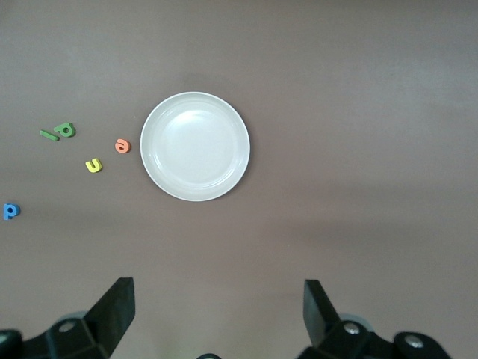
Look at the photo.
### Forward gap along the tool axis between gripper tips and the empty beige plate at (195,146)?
39.4 cm

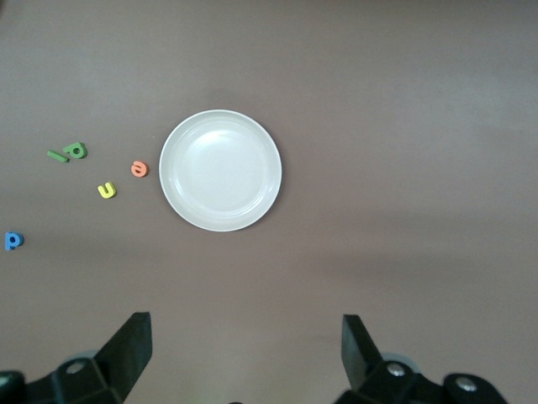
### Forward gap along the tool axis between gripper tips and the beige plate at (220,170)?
39.9 cm

